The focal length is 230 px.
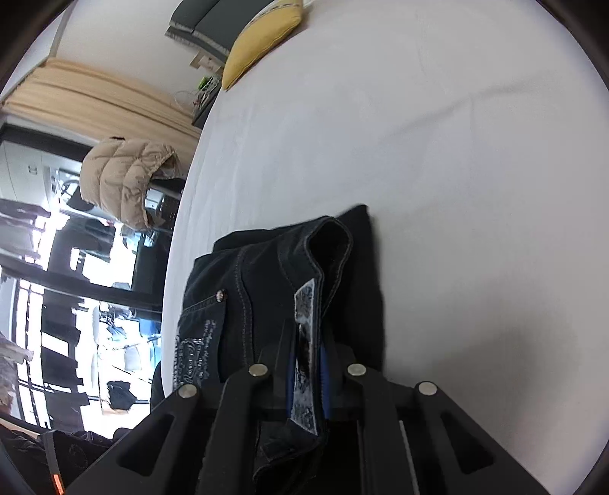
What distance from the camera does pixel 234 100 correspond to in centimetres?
53.4

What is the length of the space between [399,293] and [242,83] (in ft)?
2.491

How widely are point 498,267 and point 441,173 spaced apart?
7.1cm

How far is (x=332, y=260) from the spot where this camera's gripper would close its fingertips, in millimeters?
45

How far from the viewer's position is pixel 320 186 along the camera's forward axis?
20.2 centimetres

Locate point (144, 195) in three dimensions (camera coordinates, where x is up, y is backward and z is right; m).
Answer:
(0.369, -1.026, -0.885)

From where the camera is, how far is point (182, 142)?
51.68 inches

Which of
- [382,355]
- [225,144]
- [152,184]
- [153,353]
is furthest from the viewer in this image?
[153,353]

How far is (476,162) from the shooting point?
0.110 meters

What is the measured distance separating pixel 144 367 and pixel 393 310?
2773mm

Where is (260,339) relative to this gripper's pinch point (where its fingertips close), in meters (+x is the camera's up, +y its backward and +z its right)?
(-0.023, -0.043, -0.036)

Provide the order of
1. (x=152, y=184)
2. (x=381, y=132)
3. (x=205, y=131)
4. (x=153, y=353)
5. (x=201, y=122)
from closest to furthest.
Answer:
(x=381, y=132) → (x=205, y=131) → (x=152, y=184) → (x=201, y=122) → (x=153, y=353)

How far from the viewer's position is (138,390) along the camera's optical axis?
1.753 m

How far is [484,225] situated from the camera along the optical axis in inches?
4.00

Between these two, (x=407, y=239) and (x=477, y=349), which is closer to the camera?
(x=477, y=349)

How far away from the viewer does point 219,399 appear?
6.6cm

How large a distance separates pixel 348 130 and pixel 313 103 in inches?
3.94

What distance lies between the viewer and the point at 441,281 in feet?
0.376

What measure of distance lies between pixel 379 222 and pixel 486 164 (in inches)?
3.40

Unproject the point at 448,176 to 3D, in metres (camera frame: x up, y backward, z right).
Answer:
(0.055, -0.122, 0.092)

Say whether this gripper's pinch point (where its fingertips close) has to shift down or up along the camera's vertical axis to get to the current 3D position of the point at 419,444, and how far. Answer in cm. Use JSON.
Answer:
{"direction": "down", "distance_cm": 2.0}

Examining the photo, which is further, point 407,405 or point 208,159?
point 208,159

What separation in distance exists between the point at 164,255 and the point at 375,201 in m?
1.650

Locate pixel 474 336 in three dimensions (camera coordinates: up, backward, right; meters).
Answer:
(-0.039, -0.095, 0.089)

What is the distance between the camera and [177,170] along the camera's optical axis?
120.2 centimetres

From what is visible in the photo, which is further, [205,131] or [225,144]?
[205,131]

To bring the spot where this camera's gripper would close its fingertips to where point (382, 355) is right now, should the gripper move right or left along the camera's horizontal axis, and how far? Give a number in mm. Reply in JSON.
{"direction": "right", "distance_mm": 45}
